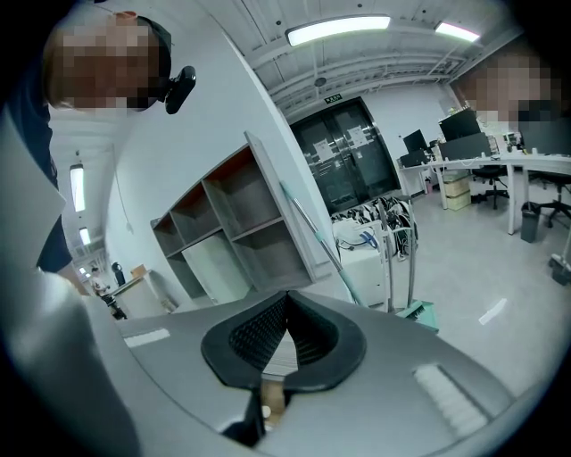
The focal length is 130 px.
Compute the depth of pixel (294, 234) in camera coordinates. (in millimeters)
463 millimeters.
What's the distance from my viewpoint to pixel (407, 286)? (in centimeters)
95.2 centimeters.
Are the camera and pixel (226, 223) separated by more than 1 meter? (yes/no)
No.
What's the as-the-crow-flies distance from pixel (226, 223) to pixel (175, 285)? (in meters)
1.149 meters.
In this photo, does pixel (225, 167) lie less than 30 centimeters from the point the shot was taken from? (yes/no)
No.
